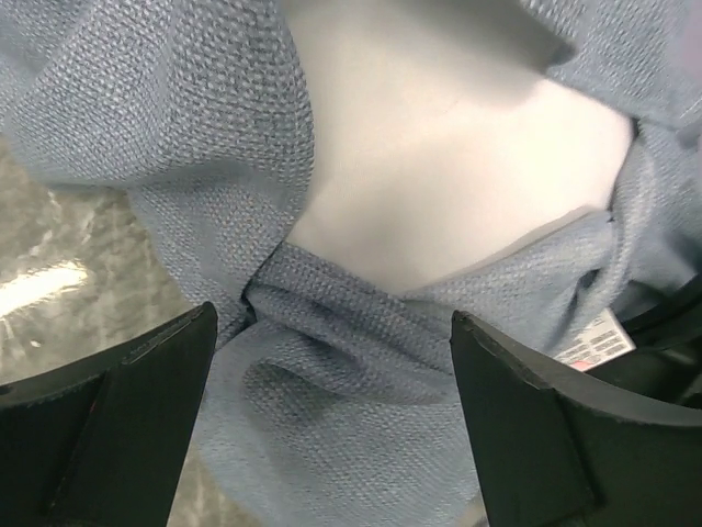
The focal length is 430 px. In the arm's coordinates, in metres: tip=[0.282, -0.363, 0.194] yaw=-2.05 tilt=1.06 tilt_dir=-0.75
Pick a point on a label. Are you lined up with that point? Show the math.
Label: pixel (603, 340)
Going straight down, the gripper lands at: (313, 317)
Offset right in the picture: about 0.155 m
Offset up in the picture: about -0.010 m
Picture right, in the arm's axes = (cos(yaw), sin(yaw)) = (cos(-2.05), sin(-2.05)) = (-0.461, -0.887)
Picture up, in the arm's axes = (-sin(yaw), cos(yaw)) = (0.887, -0.461)
Move = offset right * picture right + offset up * picture up = 0.155 * (-0.461, -0.887) + (-0.010) * (0.887, -0.461) = (-0.080, -0.133) m
New position = tip + move = (0.282, -0.363) + (-0.080, -0.133) = (0.202, -0.496) m
Distance to move = sqrt((-0.080)^2 + (-0.133)^2) = 0.155 m
Lined up (within 0.02 m)? 0.155 >= 0.02, so no
